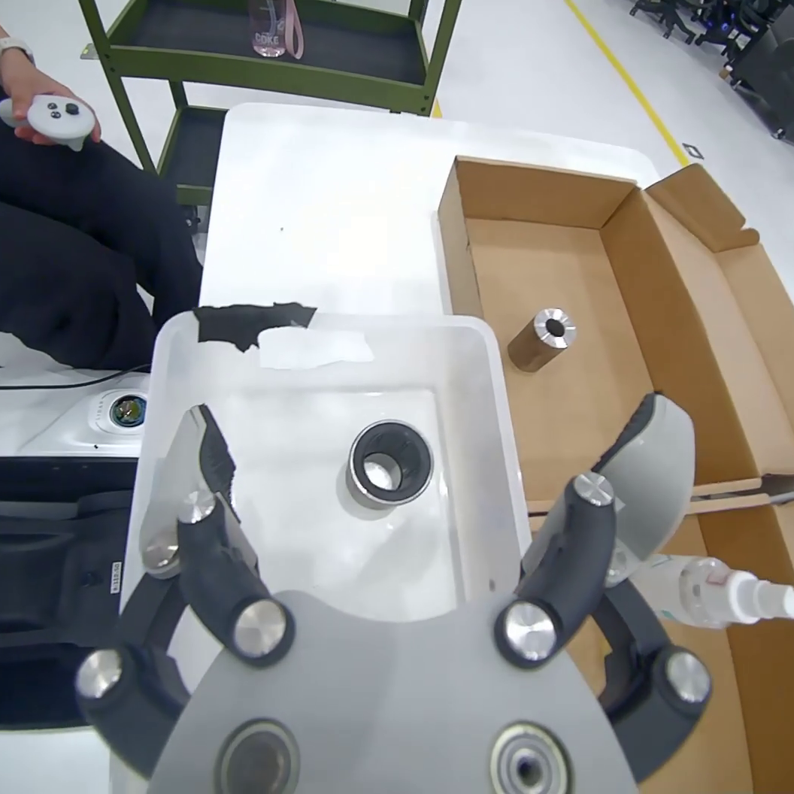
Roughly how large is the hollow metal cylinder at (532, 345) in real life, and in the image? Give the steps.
Actual size ≈ 6.1 cm
Opposite edges: (513, 362), (569, 316)
Apparent size = √((569 − 513)² + (362 − 316)²) = 72 px
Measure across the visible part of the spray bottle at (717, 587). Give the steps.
Actual size ≈ 3.6 cm
Opposite edges: (715, 628), (719, 560)
Apparent size = √((719 − 715)² + (628 − 560)²) = 68 px
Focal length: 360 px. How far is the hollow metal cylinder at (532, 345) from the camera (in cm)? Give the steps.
Distance = focal length × actual size / apparent size = 360 × 6.1 / 72 = 30.5 cm
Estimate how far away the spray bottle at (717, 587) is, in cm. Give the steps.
Distance = focal length × actual size / apparent size = 360 × 3.6 / 68 = 19.1 cm
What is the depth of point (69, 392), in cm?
47.3
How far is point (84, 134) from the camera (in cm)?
39.4
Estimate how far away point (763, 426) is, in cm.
30.4
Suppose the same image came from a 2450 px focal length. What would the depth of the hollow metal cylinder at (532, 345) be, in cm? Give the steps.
Distance = focal length × actual size / apparent size = 2450 × 6.1 / 72 = 207.6 cm
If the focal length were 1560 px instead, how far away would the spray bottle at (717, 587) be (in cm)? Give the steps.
Distance = focal length × actual size / apparent size = 1560 × 3.6 / 68 = 82.6 cm
